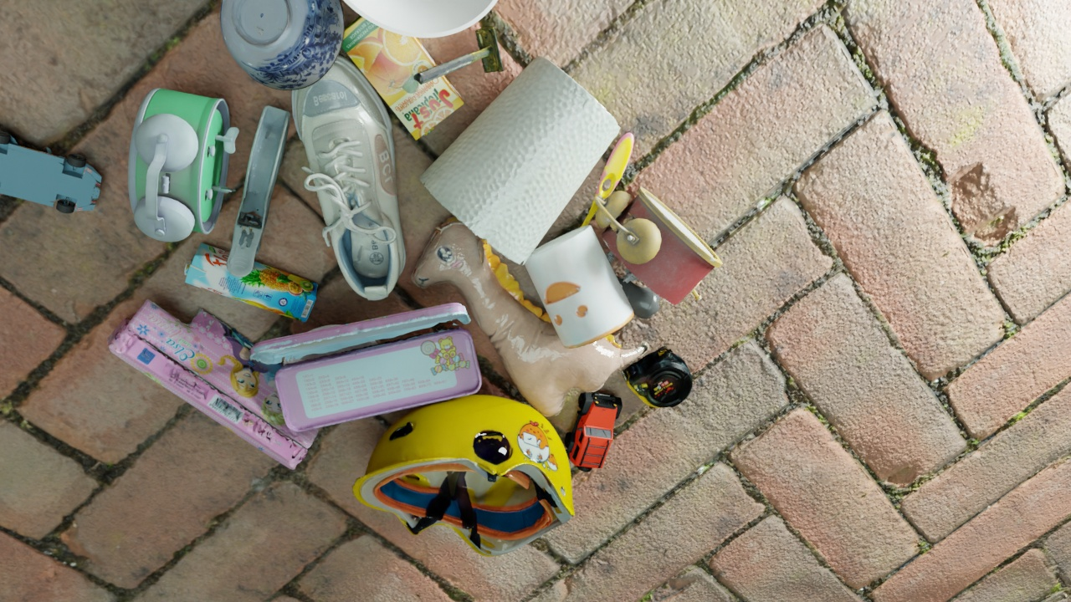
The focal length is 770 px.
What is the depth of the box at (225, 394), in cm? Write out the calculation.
Opposite edges: (132, 316), (316, 436)
True span ≈ 23.4 cm
Span in the image = √((316 - 132)² + (436 - 316)²) = 220 px
Distance = focal length · true span / span in the image = 770 · 23.4 / 220 = 81.9 cm
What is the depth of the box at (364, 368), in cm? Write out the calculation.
Opposite edges: (250, 359), (467, 311)
True span ≈ 22.9 cm
Span in the image = √((467 - 250)² + (359 - 311)²) = 222 px
Distance = focal length · true span / span in the image = 770 · 22.9 / 222 = 79.4 cm
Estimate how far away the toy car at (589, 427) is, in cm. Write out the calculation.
Opposite edges: (605, 394), (579, 469)
True span ≈ 9.8 cm
Span in the image = √((605 - 579)² + (469 - 394)²) = 79 px
Distance = focal length · true span / span in the image = 770 · 9.8 / 79 = 95.5 cm
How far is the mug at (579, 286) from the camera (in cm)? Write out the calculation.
Opposite edges: (553, 239), (603, 338)
True span ≈ 11.5 cm
Span in the image = √((603 - 553)² + (338 - 239)²) = 111 px
Distance = focal length · true span / span in the image = 770 · 11.5 / 111 = 79.8 cm
